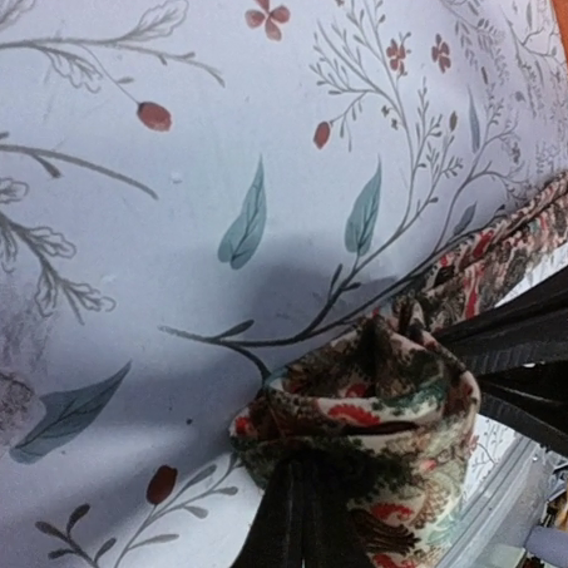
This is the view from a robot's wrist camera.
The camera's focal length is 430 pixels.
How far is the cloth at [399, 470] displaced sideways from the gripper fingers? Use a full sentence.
Seen from the wrist camera, the cloth at [399, 470] is offset from the fingertips by 0.020 metres right.
